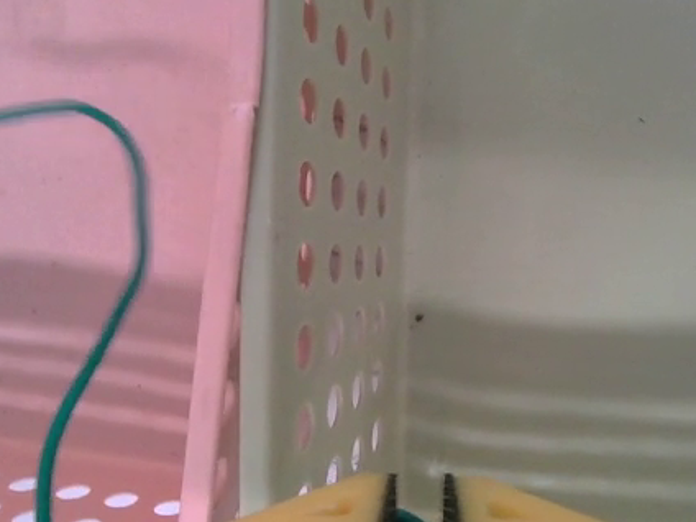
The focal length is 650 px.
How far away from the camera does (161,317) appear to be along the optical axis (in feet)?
0.648

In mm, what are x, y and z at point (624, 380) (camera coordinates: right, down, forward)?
(73, 31, 164)

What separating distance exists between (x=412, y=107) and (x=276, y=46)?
3.06 inches

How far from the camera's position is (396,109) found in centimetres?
16.9

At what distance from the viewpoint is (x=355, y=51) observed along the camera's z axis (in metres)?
0.140

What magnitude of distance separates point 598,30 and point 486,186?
0.165 feet

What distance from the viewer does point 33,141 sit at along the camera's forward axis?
20.8cm

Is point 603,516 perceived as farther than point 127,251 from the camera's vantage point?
No

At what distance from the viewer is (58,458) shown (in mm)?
207

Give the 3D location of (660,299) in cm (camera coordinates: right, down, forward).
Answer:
(8.1, 1.0, 16.1)

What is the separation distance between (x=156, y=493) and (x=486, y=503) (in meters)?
0.139

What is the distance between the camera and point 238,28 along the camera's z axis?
0.104 metres

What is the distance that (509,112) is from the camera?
0.560ft

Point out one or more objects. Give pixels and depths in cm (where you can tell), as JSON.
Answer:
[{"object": "dark green cable", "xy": [140, 196]}, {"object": "pink basket", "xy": [58, 23], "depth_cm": 20.5}, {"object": "green basket", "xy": [631, 187], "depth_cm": 16.2}]

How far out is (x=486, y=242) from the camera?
17.3 cm

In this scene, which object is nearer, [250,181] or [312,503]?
[312,503]

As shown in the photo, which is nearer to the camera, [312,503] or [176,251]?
[312,503]
